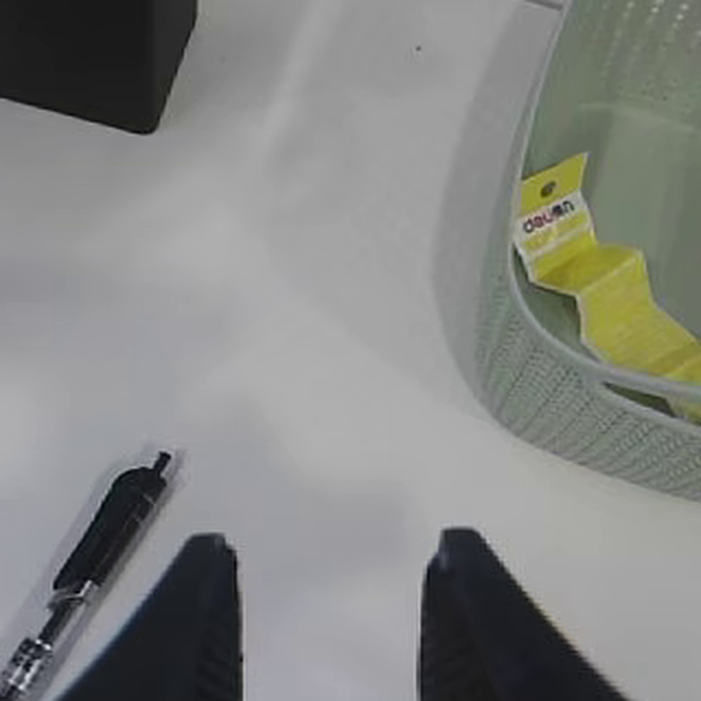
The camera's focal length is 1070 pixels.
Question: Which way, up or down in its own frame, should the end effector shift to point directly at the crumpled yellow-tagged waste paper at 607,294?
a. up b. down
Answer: b.

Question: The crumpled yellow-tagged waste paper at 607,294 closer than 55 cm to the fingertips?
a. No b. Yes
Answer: b.

